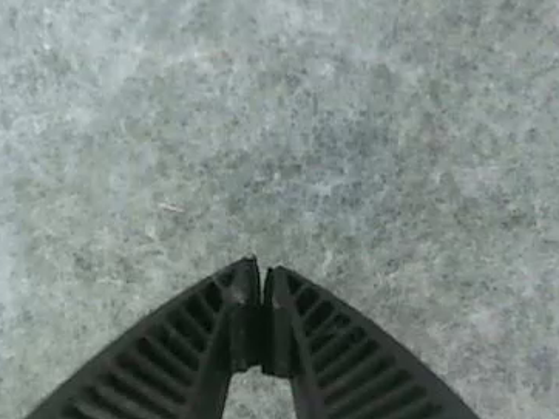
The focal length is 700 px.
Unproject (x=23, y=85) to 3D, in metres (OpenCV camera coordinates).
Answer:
(-0.048, -0.023, 0.131)

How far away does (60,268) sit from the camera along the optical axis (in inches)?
5.31

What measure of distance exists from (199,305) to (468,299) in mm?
60

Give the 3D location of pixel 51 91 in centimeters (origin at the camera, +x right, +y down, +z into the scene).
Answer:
(-4.3, -2.2, 13.2)

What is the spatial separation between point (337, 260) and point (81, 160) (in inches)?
2.10

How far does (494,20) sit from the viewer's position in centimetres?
13.9

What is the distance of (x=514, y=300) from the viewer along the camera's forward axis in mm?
147

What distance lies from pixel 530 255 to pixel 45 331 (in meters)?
0.098

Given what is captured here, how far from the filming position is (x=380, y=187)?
0.460ft

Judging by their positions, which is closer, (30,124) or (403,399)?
(403,399)

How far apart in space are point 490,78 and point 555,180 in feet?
0.084

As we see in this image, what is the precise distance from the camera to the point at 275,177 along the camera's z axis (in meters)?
0.137

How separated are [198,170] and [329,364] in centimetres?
4.9

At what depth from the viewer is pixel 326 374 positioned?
101 mm

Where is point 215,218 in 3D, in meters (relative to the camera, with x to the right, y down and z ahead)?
(-0.012, 0.002, 0.137)

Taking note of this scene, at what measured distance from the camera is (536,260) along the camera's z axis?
0.146 meters

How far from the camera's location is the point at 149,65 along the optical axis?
13.2cm

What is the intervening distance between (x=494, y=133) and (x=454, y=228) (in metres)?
0.021

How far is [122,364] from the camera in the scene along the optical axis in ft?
0.331

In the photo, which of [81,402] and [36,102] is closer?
[81,402]
